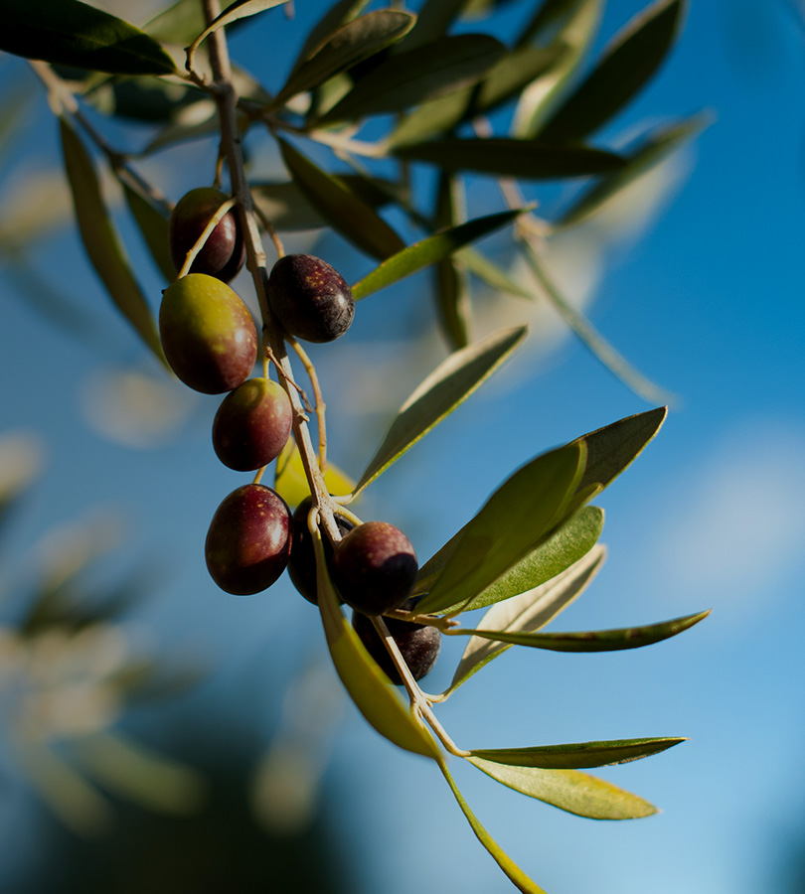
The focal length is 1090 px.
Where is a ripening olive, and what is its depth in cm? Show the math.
Position in the image: (207, 334)
Opposite edges: (184, 276), (230, 389)
Size in the image = √((230 − 184)² + (389 − 276)²) = 122 px
Real size ≈ 2.1 cm
Distance = focal length × real size / size in the image = 1090 × 2.1 / 122 = 18.8 cm
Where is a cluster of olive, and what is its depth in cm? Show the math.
Position in the image: (266, 430)
Opposite edges: (187, 196), (398, 680)
Size in the image = √((398 − 187)² + (680 − 196)²) = 528 px
Real size ≈ 9.3 cm
Distance = focal length × real size / size in the image = 1090 × 9.3 / 528 = 19.2 cm
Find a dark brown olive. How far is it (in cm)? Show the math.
Position in the image: (248, 540)
Opposite edges: (235, 594), (263, 485)
Size in the image = √((263 − 235)² + (594 − 485)²) = 113 px
Real size ≈ 2.0 cm
Distance = focal length × real size / size in the image = 1090 × 2.0 / 113 = 19.3 cm
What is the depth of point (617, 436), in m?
0.19
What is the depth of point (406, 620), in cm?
19.4
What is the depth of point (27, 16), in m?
0.20
